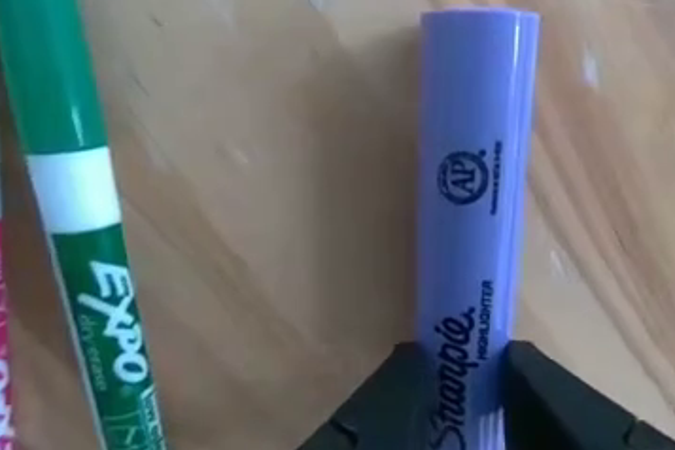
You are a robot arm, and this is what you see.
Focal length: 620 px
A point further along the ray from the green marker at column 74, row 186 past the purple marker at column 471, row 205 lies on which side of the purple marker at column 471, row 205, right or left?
right

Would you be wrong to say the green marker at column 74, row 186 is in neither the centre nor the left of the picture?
yes

